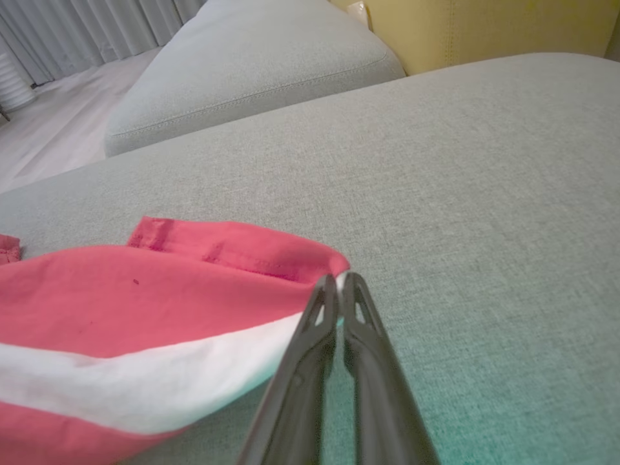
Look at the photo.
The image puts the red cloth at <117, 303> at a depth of 14.5 cm.
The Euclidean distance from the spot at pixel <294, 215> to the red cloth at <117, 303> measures 10.2 cm.
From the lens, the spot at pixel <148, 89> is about 62.4 cm away.
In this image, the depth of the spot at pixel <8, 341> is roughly 14.6 cm.
